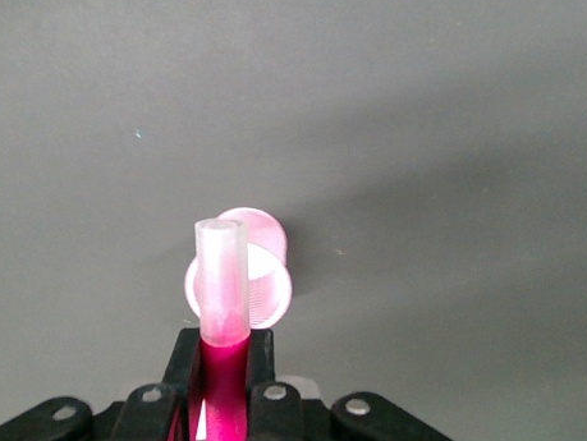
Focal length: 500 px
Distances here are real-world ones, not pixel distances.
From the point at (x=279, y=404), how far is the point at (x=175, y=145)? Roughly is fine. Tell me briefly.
Approximately 40 cm.
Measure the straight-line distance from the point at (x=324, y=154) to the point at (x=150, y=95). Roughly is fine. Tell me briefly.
About 18 cm.
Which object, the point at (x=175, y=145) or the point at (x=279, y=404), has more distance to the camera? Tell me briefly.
The point at (x=175, y=145), by depth.
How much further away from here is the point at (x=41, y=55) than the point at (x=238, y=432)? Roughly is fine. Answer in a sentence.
The gap is 30 cm.
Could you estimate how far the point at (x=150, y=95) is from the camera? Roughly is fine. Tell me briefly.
Roughly 47 cm from the viewpoint.
